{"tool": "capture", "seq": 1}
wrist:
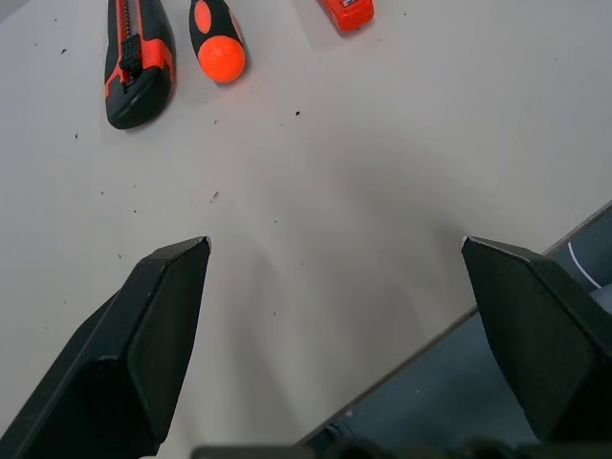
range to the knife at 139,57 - 18.9 cm
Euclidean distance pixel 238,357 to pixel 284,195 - 5.9 cm
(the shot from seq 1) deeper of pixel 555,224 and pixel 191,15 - Pixel 191,15
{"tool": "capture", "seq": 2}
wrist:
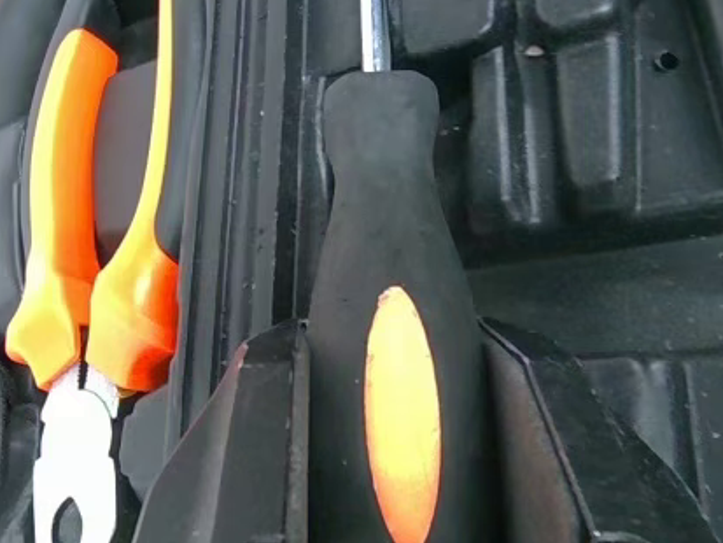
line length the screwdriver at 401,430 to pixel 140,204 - 8.0 cm
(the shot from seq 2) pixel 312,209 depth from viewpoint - 11.8 cm
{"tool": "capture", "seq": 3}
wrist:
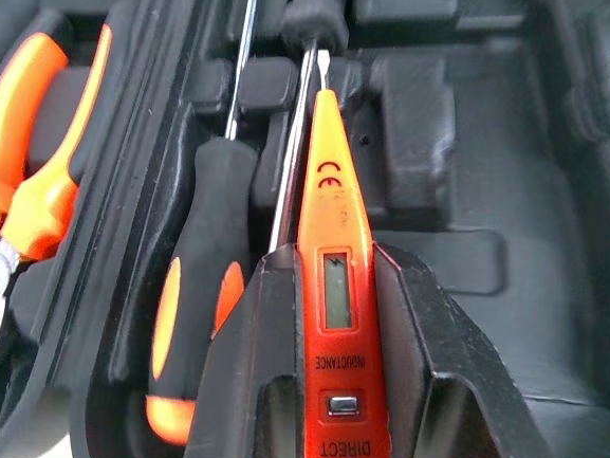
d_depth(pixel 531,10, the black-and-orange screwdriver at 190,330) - 3.0 cm
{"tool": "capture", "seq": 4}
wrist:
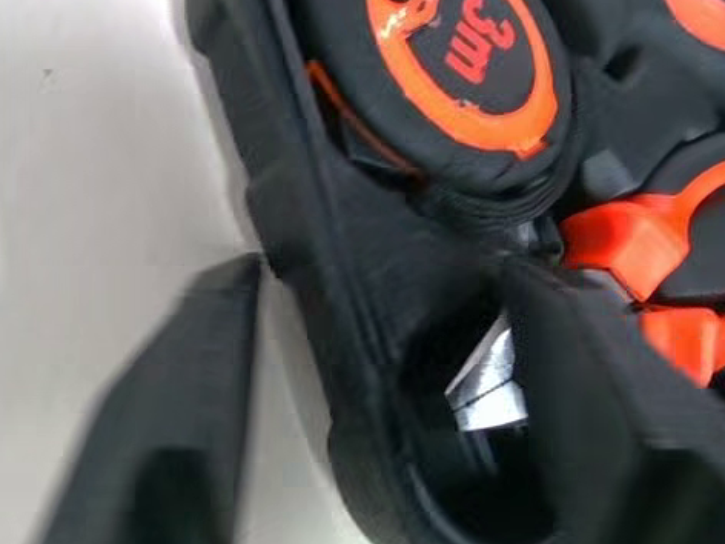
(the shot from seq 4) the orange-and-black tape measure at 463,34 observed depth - 11.1 cm
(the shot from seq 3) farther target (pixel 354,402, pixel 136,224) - Pixel 136,224
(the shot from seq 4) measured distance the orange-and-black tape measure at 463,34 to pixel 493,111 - 1.5 cm
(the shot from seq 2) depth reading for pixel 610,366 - 9.7 cm
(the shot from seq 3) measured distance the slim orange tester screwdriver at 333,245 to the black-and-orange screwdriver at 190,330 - 4.3 cm
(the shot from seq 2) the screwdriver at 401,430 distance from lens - 7.5 cm
